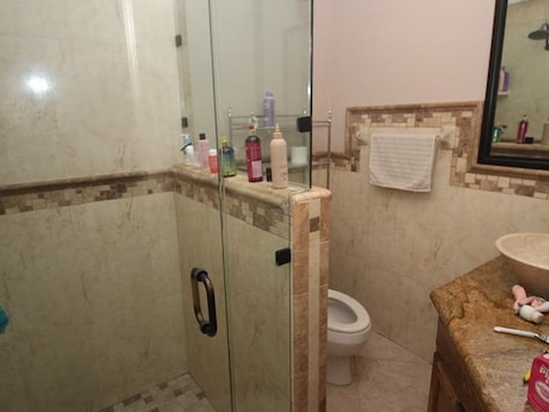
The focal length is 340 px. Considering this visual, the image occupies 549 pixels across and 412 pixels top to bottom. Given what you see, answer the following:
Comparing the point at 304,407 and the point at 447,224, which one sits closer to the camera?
the point at 304,407

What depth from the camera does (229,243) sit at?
4.89ft

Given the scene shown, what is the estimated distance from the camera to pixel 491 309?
112 cm

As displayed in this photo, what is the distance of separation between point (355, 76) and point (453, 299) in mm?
1589

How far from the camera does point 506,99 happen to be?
1.66 m

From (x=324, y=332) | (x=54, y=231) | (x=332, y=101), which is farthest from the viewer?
(x=332, y=101)

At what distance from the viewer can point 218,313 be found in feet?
5.44

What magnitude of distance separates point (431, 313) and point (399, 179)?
85 cm

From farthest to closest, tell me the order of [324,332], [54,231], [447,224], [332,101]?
[332,101]
[447,224]
[54,231]
[324,332]

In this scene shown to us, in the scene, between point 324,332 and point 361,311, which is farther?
point 361,311

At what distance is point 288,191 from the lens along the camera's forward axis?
1.19 metres

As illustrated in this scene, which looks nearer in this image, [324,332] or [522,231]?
[324,332]

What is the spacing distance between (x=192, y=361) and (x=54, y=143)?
144cm

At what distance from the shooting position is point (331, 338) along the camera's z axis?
185 cm

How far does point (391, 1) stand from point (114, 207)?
6.37 feet

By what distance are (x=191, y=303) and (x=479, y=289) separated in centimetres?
145

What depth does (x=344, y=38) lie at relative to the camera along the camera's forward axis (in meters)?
2.28

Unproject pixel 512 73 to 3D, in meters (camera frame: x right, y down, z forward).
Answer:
(1.10, -0.61, 1.62)

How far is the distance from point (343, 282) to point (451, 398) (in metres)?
1.53

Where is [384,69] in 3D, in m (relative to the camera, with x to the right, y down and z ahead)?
(0.66, -0.83, 2.10)

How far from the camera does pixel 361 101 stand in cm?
225

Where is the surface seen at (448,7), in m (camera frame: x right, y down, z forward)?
(0.88, -1.01, 1.78)

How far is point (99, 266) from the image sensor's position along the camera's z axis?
5.65ft
